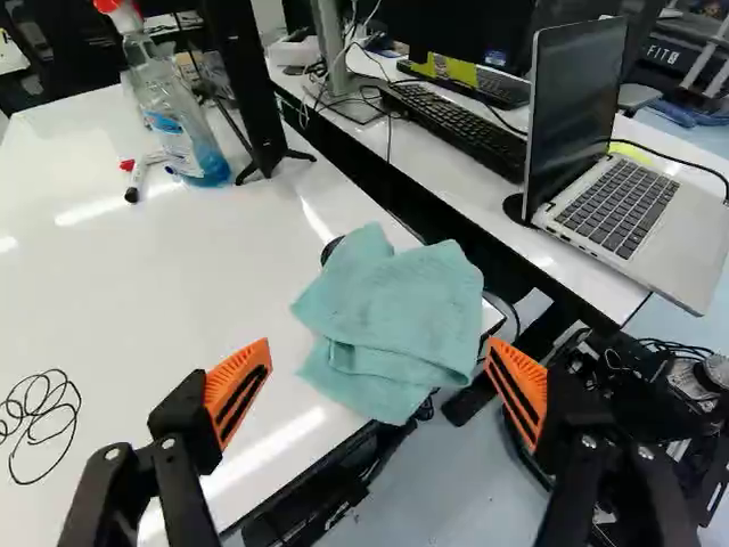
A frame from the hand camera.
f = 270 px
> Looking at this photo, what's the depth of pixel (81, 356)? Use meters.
Roughly 0.292m from the viewpoint.
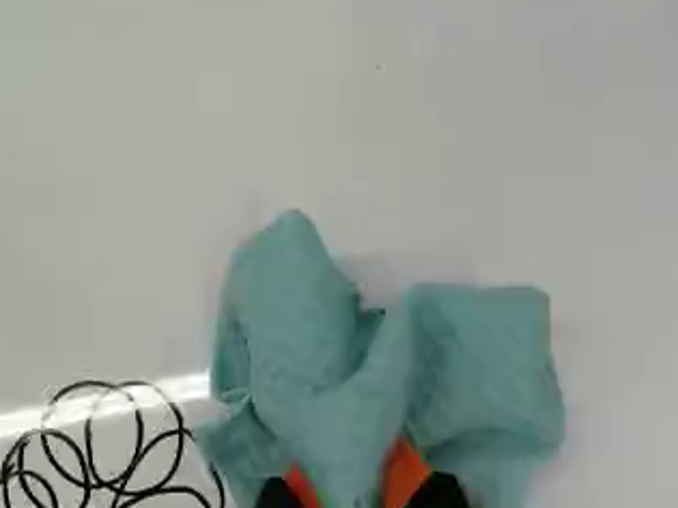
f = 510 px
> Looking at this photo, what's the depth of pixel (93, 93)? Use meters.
Roughly 0.285m from the viewpoint.
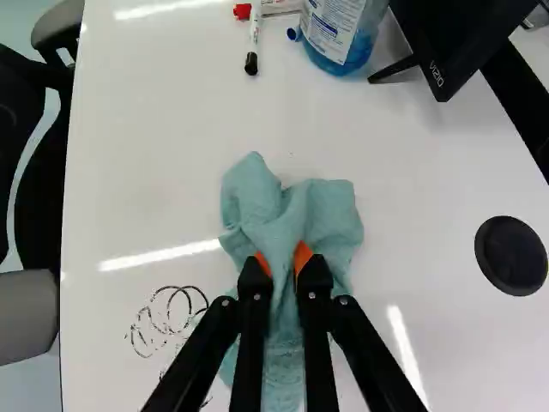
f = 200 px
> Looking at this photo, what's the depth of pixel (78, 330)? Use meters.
Roughly 0.208m from the viewpoint.
